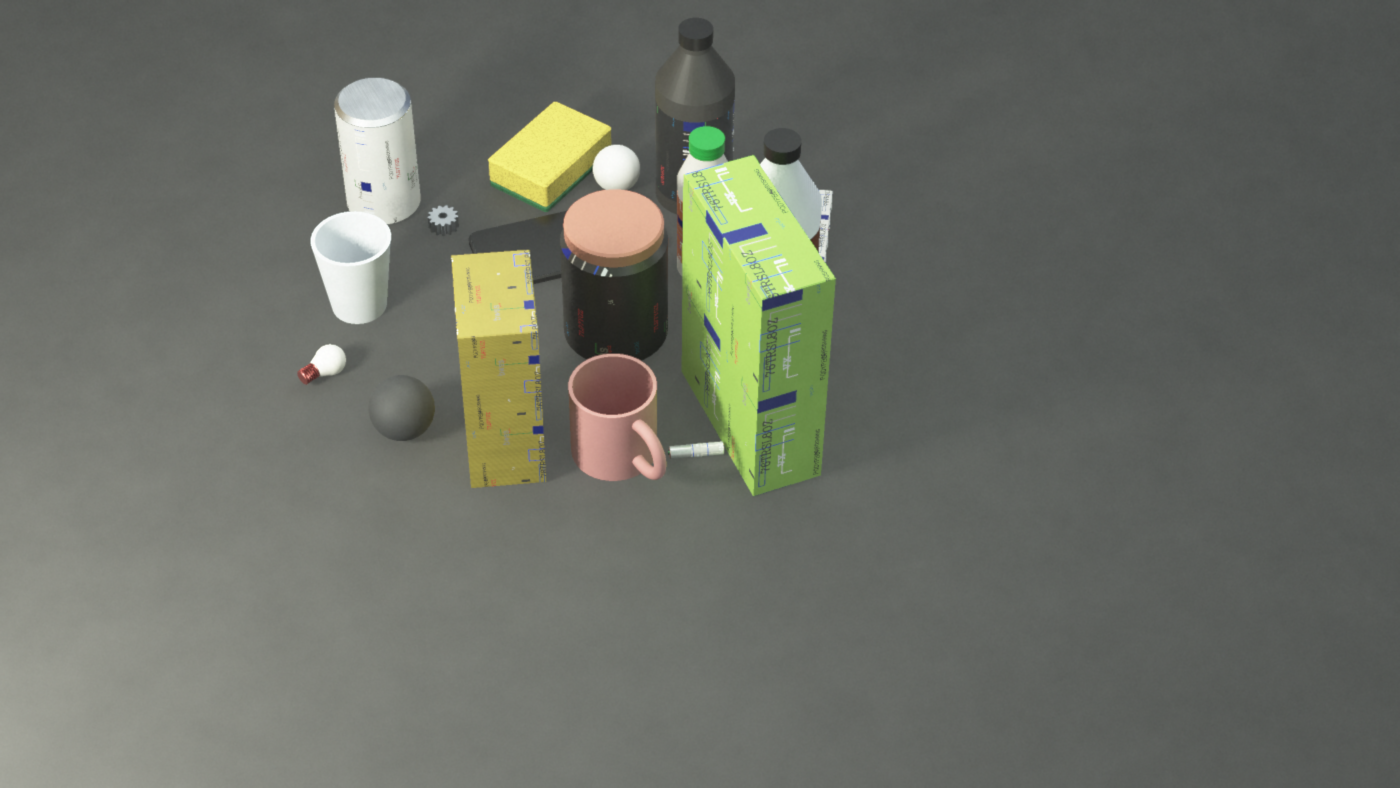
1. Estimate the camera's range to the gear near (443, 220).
2.07m
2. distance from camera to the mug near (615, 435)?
1.84m
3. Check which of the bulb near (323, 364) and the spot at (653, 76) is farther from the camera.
the spot at (653, 76)
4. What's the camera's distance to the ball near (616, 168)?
2.09m
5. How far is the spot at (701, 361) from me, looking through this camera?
1.90m
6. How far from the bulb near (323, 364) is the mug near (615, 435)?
0.27m
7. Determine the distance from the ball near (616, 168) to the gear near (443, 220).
0.16m
